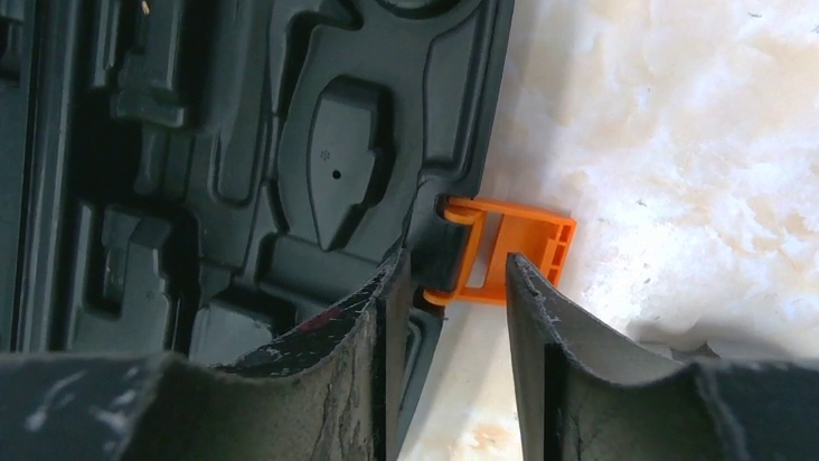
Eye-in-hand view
**The orange latch near column 534, row 232 — left of the gripper or not?**
No

**Where is the black case near column 251, row 66 left-right relative to the gripper fingers, and how far in inches?**
Left 3.0 inches

**how far do the fingers have to go forward to get to the black case near column 251, row 66
I need it in inches.**
About 2.7 inches

**Looking down the gripper's axis, how far ahead of the tips is the orange latch near column 534, row 232 in inches?**
About 0.9 inches

